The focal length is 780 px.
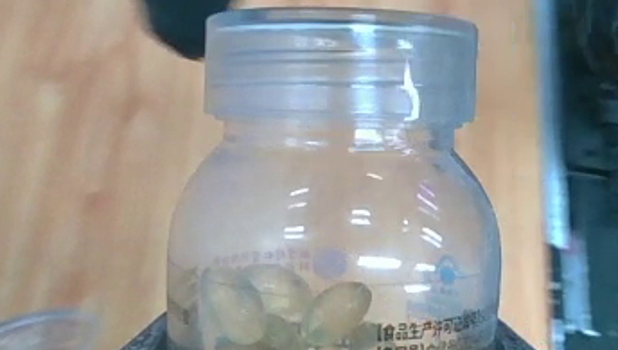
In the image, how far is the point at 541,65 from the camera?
515 mm

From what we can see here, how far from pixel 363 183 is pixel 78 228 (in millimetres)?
338

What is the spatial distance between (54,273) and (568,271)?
289 millimetres

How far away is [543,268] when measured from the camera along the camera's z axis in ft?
1.474

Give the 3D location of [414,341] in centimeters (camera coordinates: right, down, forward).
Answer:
(1.4, 2.2, 9.9)

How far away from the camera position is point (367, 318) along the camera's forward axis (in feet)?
0.318

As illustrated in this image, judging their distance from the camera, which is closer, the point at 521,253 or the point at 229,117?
the point at 229,117

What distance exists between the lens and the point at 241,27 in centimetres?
10.5

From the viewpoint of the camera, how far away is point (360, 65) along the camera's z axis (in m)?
0.099

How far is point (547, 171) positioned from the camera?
0.480m

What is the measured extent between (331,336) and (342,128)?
0.087 feet

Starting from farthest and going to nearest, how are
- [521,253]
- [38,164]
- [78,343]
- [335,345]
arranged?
[521,253], [38,164], [78,343], [335,345]

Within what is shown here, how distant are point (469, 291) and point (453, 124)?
0.023 metres

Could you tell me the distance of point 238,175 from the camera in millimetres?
106

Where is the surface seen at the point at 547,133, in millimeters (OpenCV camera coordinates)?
(152, -26, 492)

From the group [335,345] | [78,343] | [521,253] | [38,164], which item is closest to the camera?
[335,345]

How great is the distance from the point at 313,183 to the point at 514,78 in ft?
1.416

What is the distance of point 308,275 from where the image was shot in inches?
3.85

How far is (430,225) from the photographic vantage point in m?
0.101

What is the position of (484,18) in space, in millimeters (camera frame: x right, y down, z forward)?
(117, -103, 523)

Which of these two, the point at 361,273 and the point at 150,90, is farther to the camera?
the point at 150,90

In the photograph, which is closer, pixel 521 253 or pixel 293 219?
pixel 293 219

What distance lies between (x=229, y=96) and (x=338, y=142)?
0.057 feet
